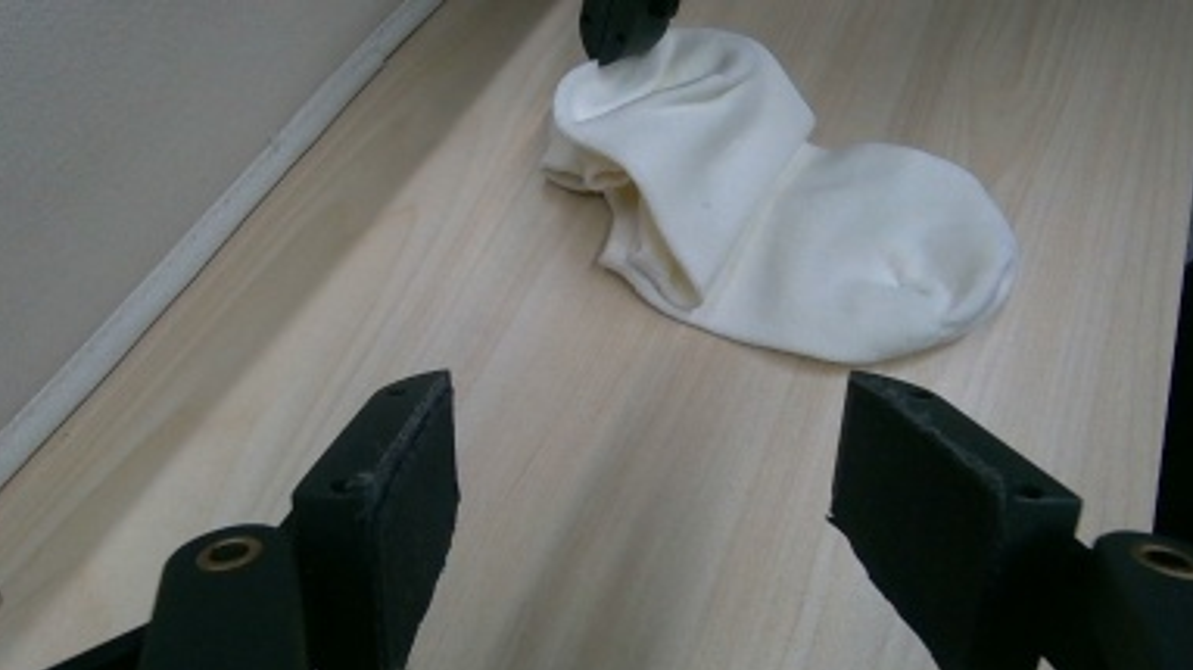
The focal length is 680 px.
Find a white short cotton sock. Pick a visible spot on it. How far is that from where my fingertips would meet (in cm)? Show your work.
Where the fingertips would meet: pixel (646, 419), depth ≈ 11.4 cm
White short cotton sock: pixel (820, 253), depth ≈ 21.7 cm
Forward = object depth − fingertip depth = 21.7 − 11.4 = 10.3 cm
Right of the fingertips ≈ 6.5 cm
Down from the fingertips ≈ -4.6 cm
Straight-line distance = √(forward² + right² + down²) = √(10.3² + 6.5² + (-4.6)²) = 13.0 cm
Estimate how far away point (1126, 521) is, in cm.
18.6
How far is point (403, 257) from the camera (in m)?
0.210
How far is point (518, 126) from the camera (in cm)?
23.3
